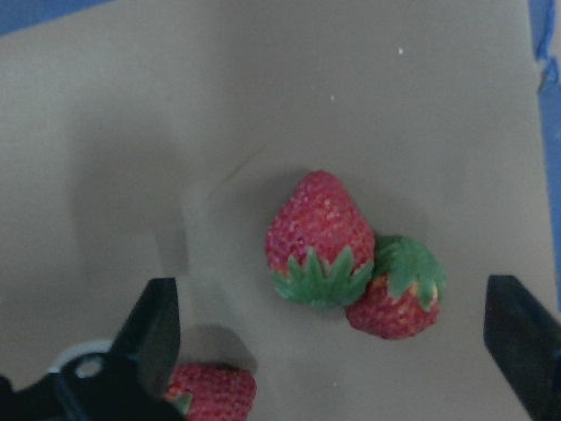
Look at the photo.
how to center the jaws on the strawberry near (x=321, y=241)? left or right, up or down, how much
Tell me briefly.

Jog 0.004 m to the left and 0.021 m up.

